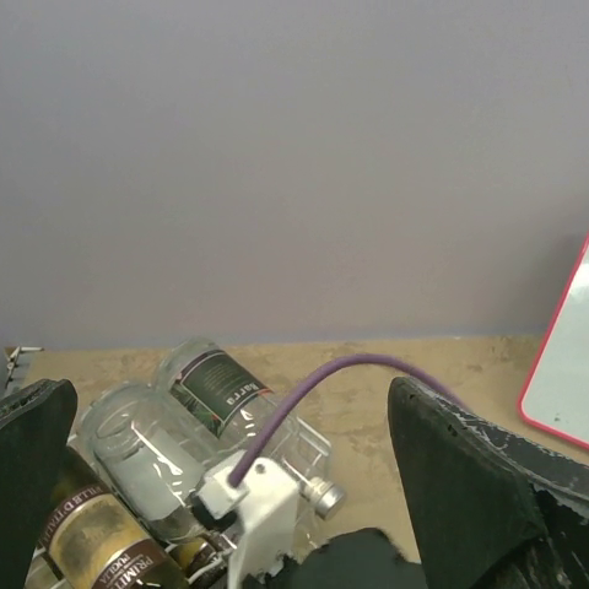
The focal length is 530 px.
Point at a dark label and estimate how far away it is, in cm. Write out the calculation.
Location: (216, 385)
Opposite edges: (194, 413), (240, 366)
Apparent size = √((240 − 194)² + (413 − 366)²) = 66 px
Real size ≈ 6.9 cm
Depth = focal length × real size / apparent size = 530 × 6.9 / 66 = 55.4 cm
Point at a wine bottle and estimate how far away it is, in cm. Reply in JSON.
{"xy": [104, 555], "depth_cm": 42.8}
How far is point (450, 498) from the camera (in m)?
0.10
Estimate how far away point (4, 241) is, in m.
0.73
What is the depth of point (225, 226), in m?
0.73
